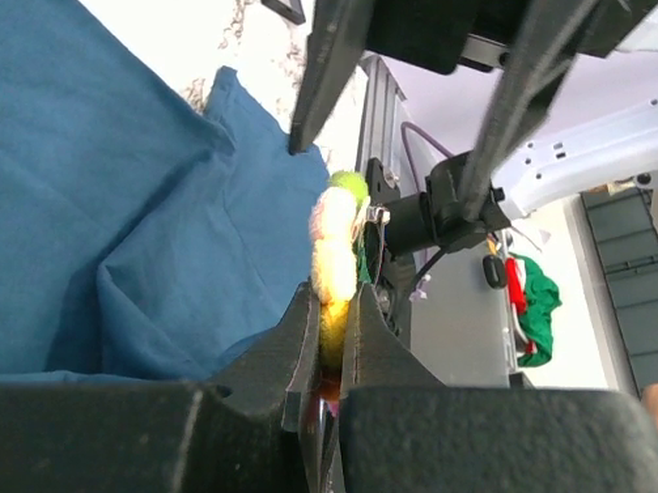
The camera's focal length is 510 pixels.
### Kindly provide the distance between the surface at (29, 168) and the surface at (52, 114).
1: 13.2 cm 2: 3.6 cm 3: 6.9 cm
2

### How far are the surface at (181, 80) and the surface at (0, 54) from each other?
1: 21.4 cm 2: 35.8 cm 3: 60.1 cm 4: 12.7 cm
4

### Looking at this photo, what's the depth of the surface at (29, 168)?
1: 25.1 cm 2: 15.3 cm
1

